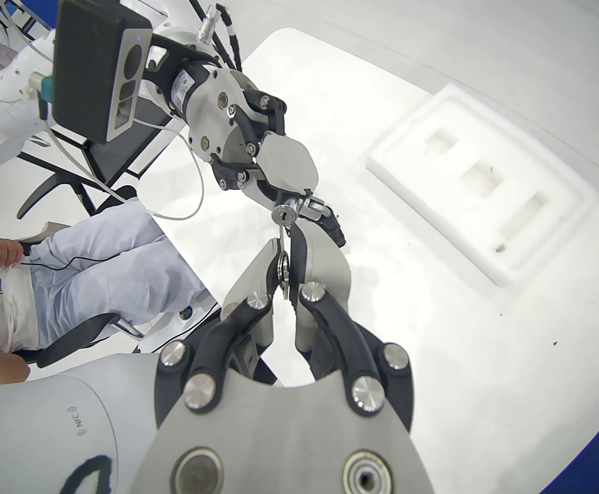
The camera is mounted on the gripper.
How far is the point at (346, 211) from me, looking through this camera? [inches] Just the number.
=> 17.2
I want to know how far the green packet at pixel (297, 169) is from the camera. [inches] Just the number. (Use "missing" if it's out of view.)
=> missing
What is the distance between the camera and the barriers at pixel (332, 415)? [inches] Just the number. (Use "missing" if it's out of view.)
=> missing
